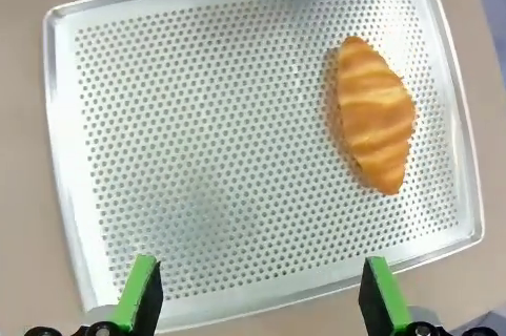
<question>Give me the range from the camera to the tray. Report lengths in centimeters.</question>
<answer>33.1</answer>
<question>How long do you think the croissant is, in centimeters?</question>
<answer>13.7</answer>
